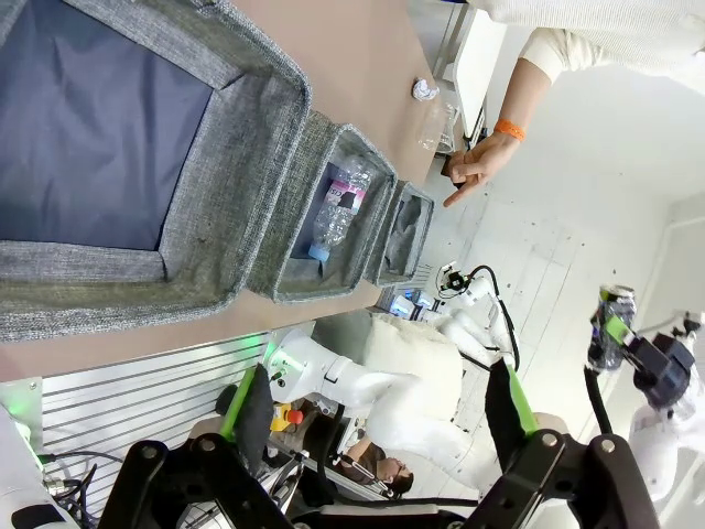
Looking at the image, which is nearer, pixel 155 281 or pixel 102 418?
pixel 155 281

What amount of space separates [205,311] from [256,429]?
0.220 metres

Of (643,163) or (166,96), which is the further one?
(643,163)

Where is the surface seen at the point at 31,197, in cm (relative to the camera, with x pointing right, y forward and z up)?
(-22.4, 20.6, 5.0)

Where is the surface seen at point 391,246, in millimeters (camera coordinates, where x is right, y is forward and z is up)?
(88, 1011, 62)

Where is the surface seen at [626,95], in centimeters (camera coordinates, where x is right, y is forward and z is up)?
(162.3, 185.1, 105.7)

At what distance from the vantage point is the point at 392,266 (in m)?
1.024

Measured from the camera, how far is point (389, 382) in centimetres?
94.5

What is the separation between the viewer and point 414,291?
7.577 feet

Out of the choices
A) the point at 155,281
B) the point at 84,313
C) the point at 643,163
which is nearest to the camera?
the point at 84,313

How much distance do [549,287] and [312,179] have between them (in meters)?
3.486

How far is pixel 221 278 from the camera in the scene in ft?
1.171

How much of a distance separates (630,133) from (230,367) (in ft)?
9.560

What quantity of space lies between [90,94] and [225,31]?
4.20 inches

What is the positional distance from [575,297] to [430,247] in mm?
1462

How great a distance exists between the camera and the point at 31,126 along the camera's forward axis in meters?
0.185

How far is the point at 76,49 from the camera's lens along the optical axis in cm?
18.8

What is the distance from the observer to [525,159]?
346.1cm

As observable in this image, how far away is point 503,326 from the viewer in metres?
2.046

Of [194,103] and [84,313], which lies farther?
[194,103]

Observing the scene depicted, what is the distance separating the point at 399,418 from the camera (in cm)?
86.4

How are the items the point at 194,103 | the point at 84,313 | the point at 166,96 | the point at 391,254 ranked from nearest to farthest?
the point at 84,313, the point at 166,96, the point at 194,103, the point at 391,254

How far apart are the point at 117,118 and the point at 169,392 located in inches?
22.05
